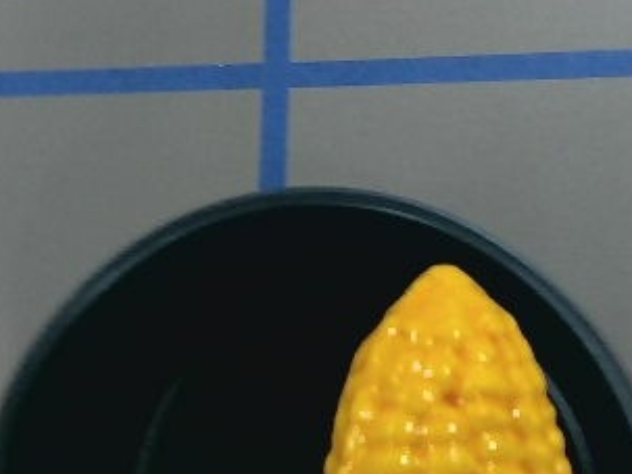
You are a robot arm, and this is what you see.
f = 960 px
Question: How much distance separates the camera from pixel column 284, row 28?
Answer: Roughly 14.3 in.

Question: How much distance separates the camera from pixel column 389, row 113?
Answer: Roughly 13.7 in.

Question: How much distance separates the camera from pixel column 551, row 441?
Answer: Roughly 6.6 in.

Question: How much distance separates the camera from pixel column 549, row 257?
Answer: Roughly 12.9 in.

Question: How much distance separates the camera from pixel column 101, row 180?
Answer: Roughly 14.3 in.

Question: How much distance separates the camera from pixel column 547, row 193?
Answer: Roughly 13.1 in.

